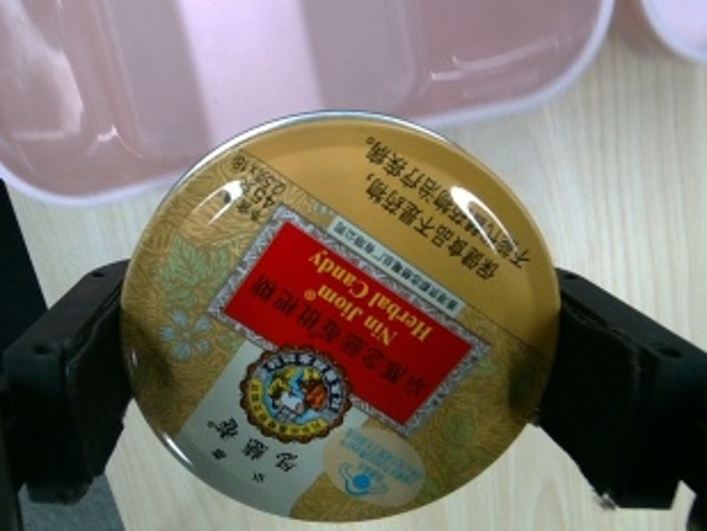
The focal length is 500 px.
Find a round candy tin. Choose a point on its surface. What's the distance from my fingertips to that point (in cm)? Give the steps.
Where the fingertips would meet: at (320, 284), depth ≈ 11.2 cm
Round candy tin: at (339, 289), depth ≈ 6.9 cm
Forward = object depth - fingertip depth = 6.9 - 11.2 = -4.3 cm
Right of the fingertips ≈ -0.1 cm
Down from the fingertips ≈ -0.2 cm
Total distance = sqrt(forward^2 + right^2 + down^2) = sqrt((-4.3)^2 + (-0.1)^2 + (-0.2)^2) = 4.3 cm
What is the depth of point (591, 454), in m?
0.067
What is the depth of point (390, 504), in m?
0.079
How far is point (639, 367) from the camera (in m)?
0.060
